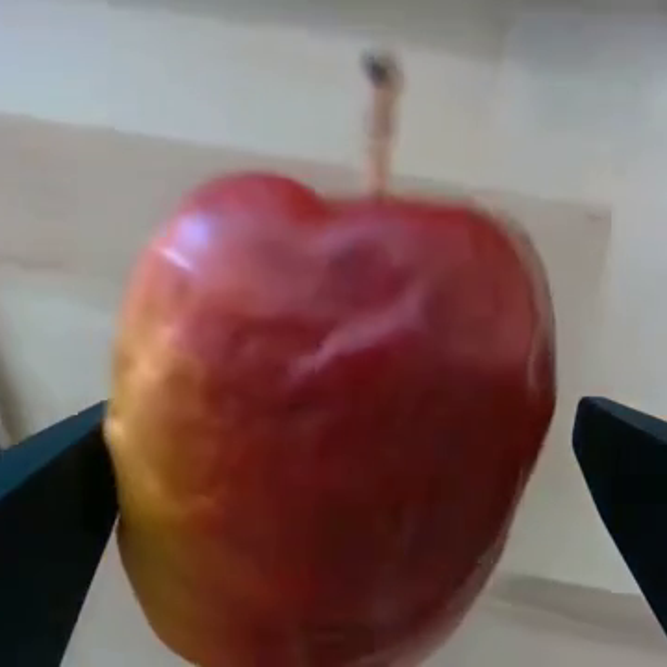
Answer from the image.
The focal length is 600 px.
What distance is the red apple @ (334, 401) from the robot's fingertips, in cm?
3.4
